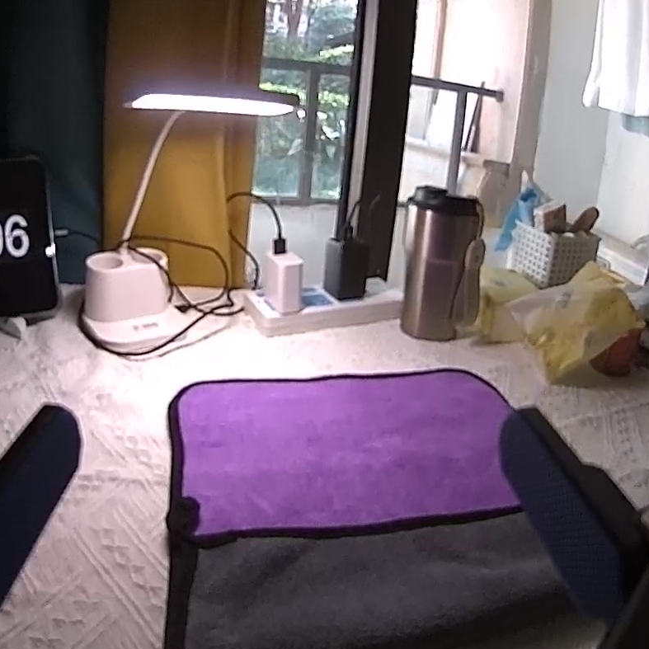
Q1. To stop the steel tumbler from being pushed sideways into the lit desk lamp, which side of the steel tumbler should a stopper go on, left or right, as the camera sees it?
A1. left

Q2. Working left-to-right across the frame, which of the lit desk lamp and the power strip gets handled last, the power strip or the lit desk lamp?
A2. the power strip

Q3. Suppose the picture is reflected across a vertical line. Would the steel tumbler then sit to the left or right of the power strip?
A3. left

